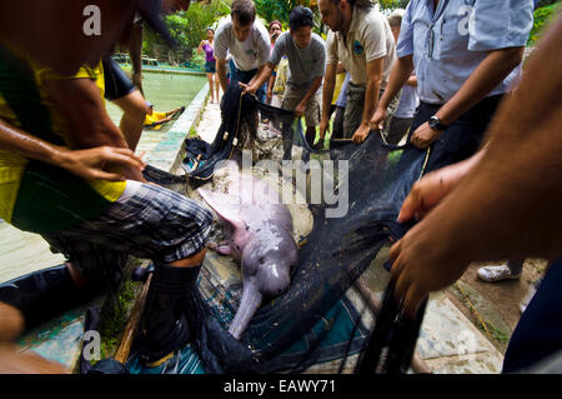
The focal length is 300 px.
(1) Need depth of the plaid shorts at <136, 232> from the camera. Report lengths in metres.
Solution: About 0.959 meters from the camera.
